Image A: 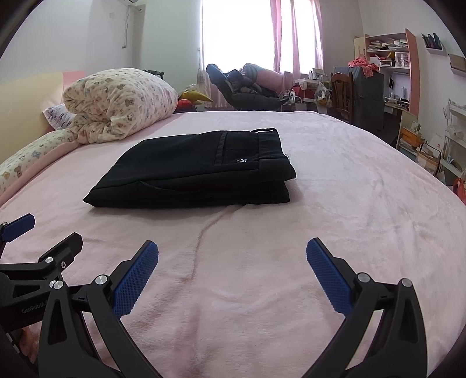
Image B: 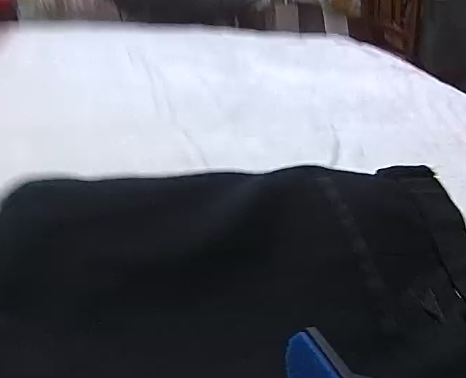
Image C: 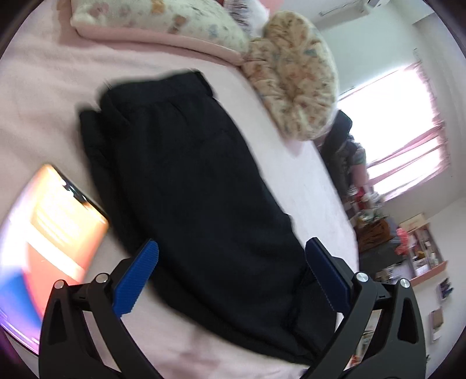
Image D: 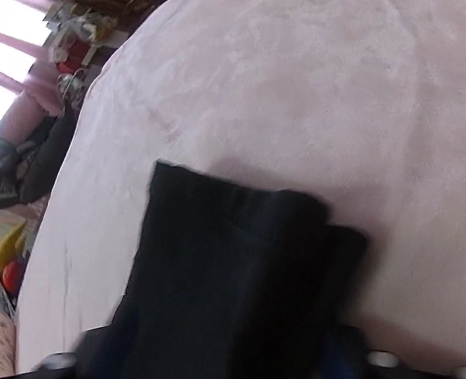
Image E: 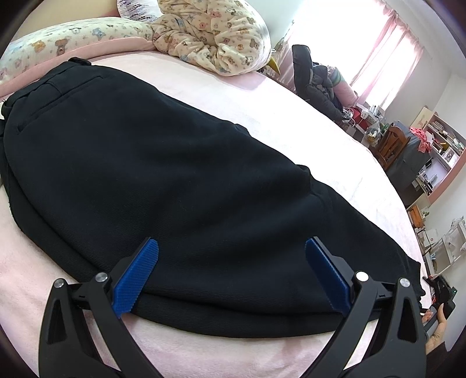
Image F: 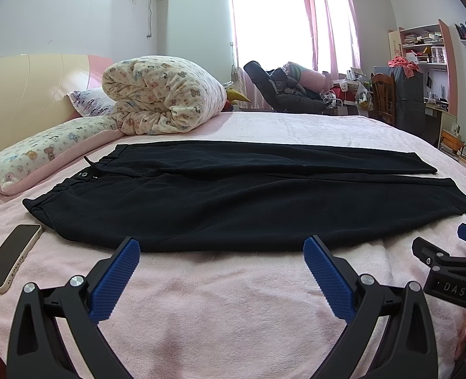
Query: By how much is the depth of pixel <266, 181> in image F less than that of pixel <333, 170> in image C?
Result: 1222 mm
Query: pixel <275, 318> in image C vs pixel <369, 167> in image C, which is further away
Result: pixel <369, 167> in image C
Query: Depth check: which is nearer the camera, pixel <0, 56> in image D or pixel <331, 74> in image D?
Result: pixel <331, 74> in image D
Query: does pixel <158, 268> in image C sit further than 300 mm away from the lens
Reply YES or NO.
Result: NO
